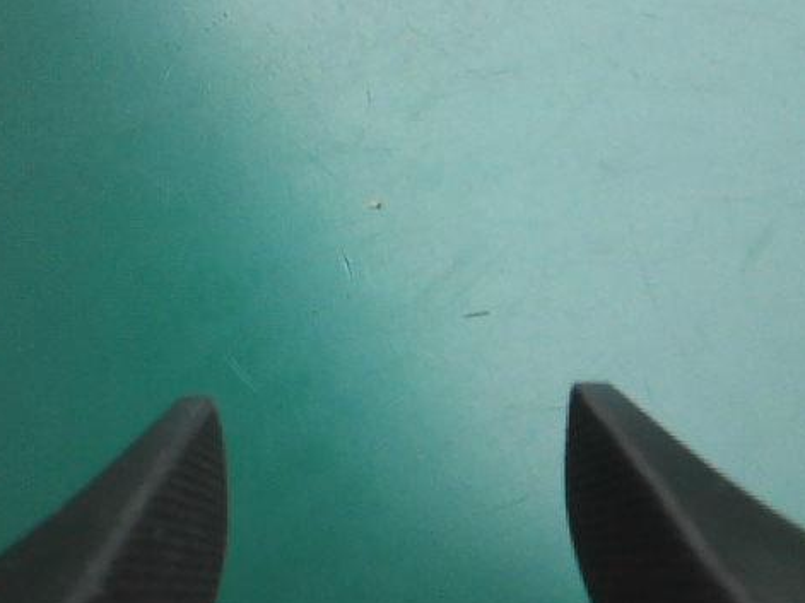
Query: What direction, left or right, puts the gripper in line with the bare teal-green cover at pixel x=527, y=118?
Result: Aligning the TCP with the bare teal-green cover at pixel x=527, y=118 requires a shift to the right.
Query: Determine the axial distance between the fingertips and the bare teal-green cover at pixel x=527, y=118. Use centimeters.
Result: Moving straight along its axis, the tool tip reaches the level of the bare teal-green cover at pixel x=527, y=118 after 21.5 cm.
